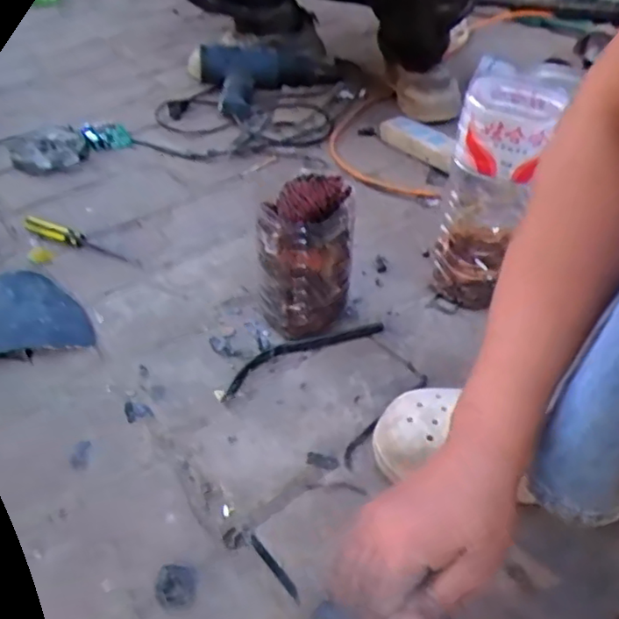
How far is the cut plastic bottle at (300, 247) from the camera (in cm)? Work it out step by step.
Edges: (305, 173), (305, 338)
Real size across the view ≈ 16.9 cm
Size in pixels = 338 - 173 = 165 px
Focal length ≈ 620 px
Depth = focal length * real size / size in pixels = 620 * 16.9 / 165 = 63.5 cm
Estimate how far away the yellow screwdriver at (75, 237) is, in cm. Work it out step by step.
Edges: (23, 223), (139, 262)
Real size across the view ≈ 16.1 cm
Size in pixels = sqrt((139 - 23)^2 + (262 - 223)^2) = 122 px
Depth = focal length * real size / size in pixels = 620 * 16.1 / 122 = 81.8 cm
